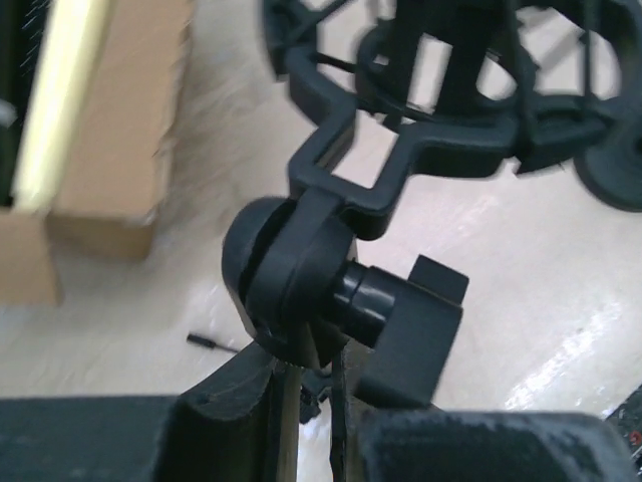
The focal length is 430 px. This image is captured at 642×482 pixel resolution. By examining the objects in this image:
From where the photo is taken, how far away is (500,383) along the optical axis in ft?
1.149

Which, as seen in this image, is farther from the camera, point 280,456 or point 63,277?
point 63,277

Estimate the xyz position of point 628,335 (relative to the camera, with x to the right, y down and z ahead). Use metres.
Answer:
(0.263, 0.081, 0.354)

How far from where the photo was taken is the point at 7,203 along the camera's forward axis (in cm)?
29.2

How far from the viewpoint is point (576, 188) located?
0.386 m

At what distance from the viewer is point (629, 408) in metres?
0.341

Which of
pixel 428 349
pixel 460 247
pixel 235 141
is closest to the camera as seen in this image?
pixel 428 349

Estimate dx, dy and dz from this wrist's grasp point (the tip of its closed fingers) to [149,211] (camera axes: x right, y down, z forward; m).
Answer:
(-0.091, -0.041, 0.088)

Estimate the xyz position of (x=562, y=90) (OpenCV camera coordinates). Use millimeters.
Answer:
(234, -146, 407)

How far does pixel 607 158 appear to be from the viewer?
1.225 feet

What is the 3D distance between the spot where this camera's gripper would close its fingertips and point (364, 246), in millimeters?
236

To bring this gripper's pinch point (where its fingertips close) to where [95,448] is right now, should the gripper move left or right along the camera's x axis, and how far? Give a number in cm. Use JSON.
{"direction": "left", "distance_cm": 1.6}

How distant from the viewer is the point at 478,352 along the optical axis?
356 millimetres

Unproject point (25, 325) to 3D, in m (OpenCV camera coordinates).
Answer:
(-0.251, 0.072, 0.376)

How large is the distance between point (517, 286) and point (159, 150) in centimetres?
30.1

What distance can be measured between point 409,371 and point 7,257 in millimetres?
278

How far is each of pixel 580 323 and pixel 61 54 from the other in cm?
44.3

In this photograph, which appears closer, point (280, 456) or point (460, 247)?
point (280, 456)

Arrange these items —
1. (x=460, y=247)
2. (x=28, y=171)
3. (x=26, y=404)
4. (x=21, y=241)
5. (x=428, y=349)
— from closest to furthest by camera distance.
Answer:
(x=26, y=404), (x=428, y=349), (x=21, y=241), (x=28, y=171), (x=460, y=247)

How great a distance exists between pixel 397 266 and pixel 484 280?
2.99 inches

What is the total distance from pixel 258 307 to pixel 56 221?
0.793 feet

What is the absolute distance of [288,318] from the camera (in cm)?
7.4

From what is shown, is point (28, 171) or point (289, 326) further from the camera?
point (28, 171)

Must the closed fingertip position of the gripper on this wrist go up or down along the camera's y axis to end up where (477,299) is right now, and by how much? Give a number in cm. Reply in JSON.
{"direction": "down", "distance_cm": 2.5}

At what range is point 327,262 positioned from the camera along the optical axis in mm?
75

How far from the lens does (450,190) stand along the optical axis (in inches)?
15.34

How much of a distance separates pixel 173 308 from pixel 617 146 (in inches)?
16.46
